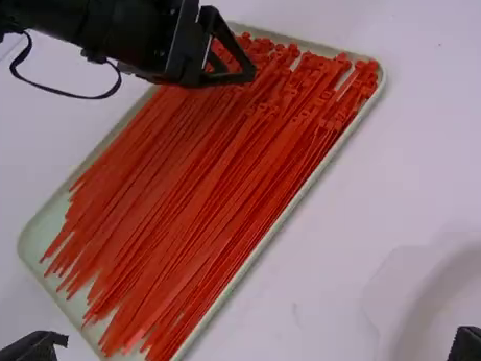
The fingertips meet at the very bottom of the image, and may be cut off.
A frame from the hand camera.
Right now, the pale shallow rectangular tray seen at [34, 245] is 435 mm from the gripper tips.
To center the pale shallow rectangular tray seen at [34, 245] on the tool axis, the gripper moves 246 mm to the left and 168 mm down.
